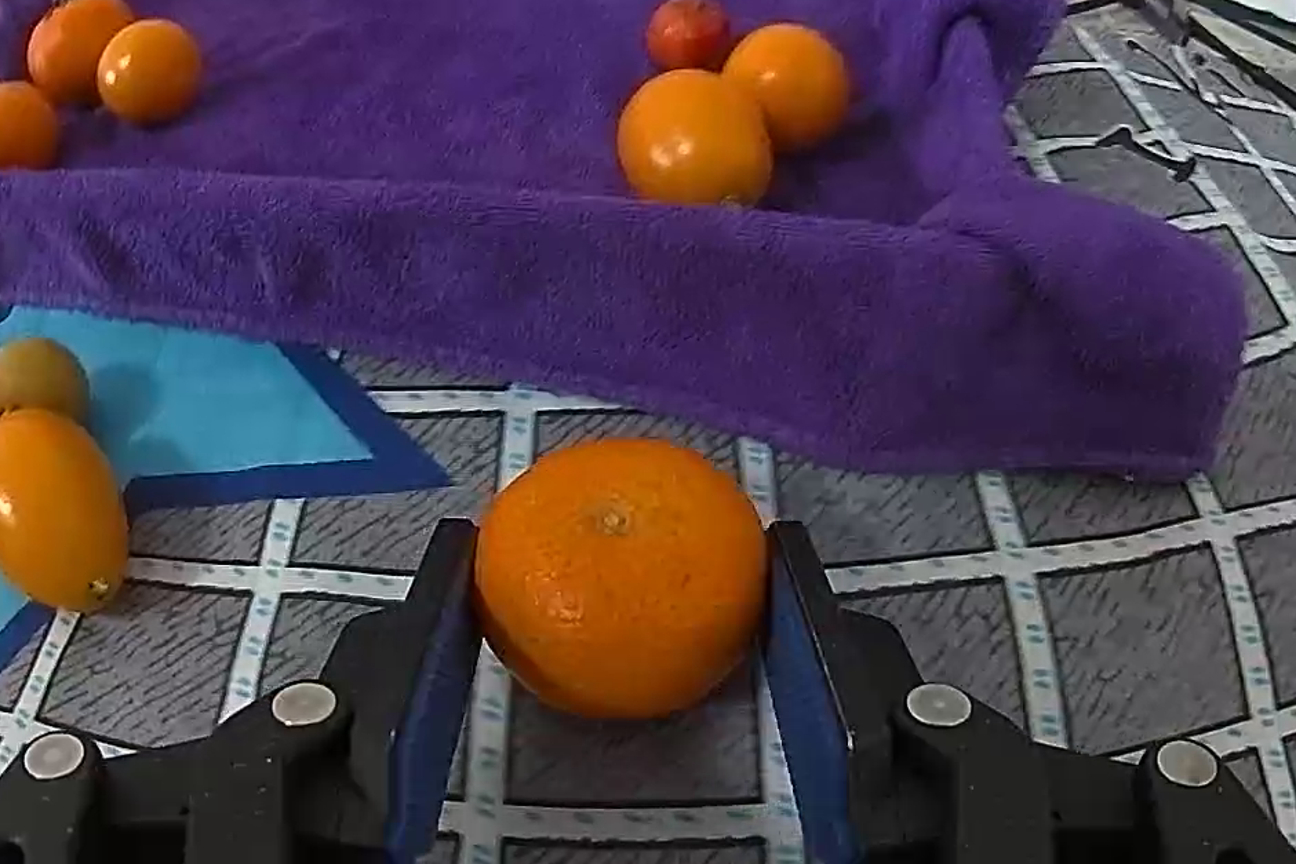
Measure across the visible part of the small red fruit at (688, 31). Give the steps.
True span ≈ 2.3 cm
Opposite edges: (646, 37), (729, 27)
Span in the image = √((729 - 646)² + (37 - 27)²) = 84 px
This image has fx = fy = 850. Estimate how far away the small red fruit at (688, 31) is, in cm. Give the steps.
Distance = focal length · true span / span in the image = 850 · 2.3 / 84 = 23.3 cm
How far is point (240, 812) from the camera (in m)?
0.058
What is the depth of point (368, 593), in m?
0.133
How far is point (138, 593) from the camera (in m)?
0.133
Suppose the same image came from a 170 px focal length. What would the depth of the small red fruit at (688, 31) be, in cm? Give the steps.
Distance = focal length · true span / span in the image = 170 · 2.3 / 84 = 4.7 cm
